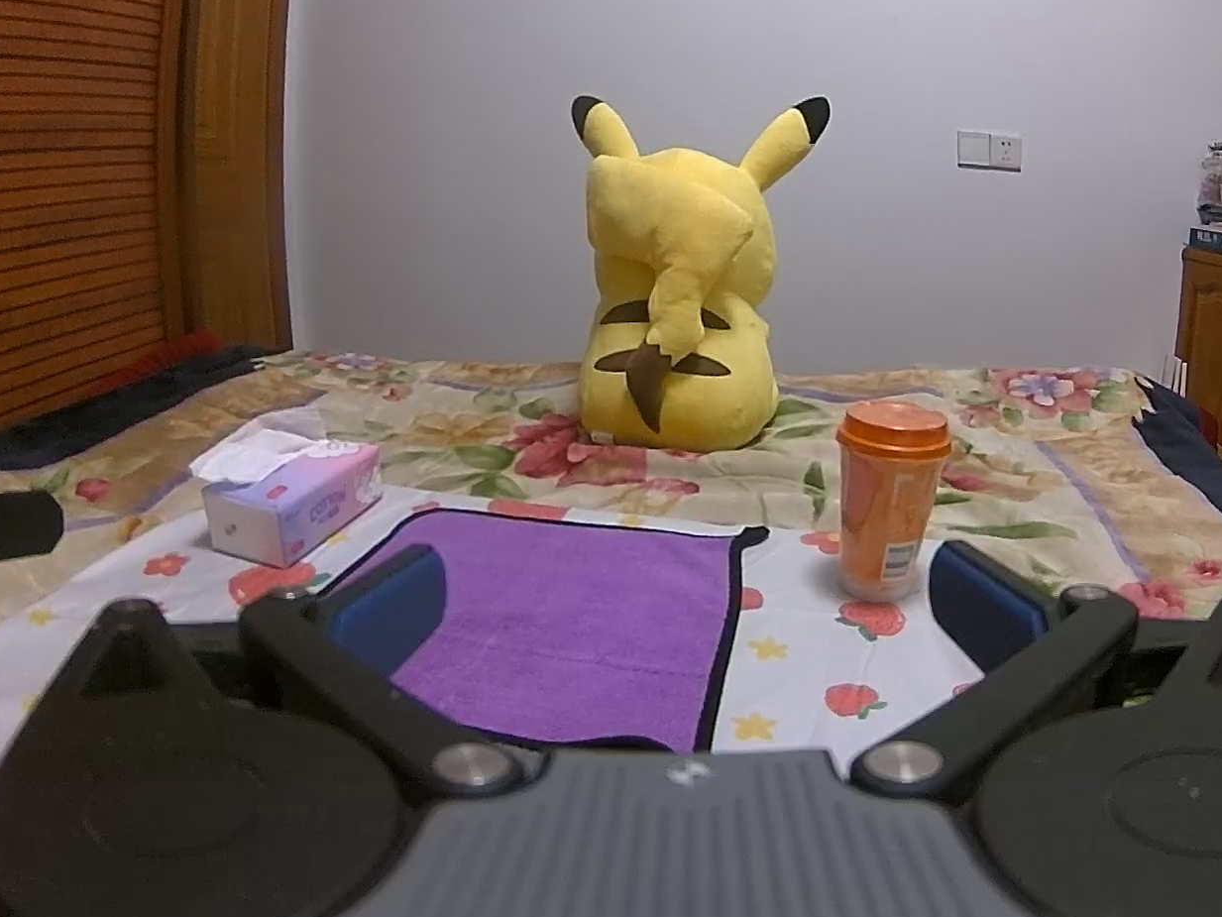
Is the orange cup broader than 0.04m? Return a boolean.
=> true
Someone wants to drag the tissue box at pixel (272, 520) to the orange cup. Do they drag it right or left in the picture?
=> right
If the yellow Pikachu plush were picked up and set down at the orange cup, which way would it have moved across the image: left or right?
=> right
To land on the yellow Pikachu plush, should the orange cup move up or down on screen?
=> up
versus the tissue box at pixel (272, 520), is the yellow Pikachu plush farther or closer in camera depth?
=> farther
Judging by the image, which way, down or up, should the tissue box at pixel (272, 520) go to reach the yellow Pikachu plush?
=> up
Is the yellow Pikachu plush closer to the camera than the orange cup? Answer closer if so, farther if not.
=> farther
